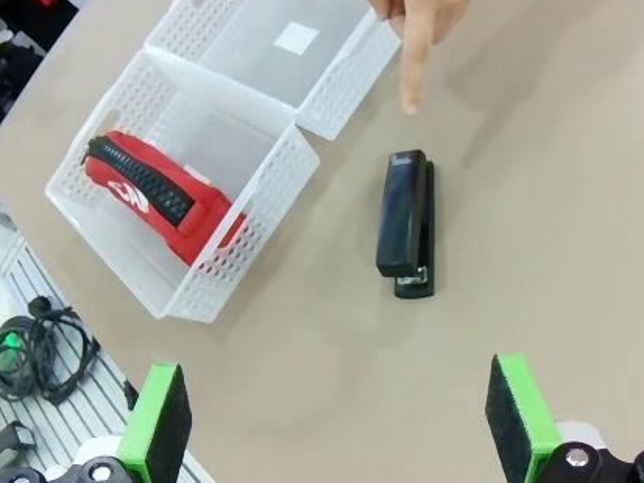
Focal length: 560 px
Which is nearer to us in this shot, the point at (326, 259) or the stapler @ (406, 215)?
The stapler @ (406, 215).
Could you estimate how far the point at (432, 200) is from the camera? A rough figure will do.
Around 464mm.
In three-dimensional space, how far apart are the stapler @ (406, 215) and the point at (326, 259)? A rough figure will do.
Around 105mm.
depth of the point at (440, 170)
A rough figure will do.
Around 481mm.
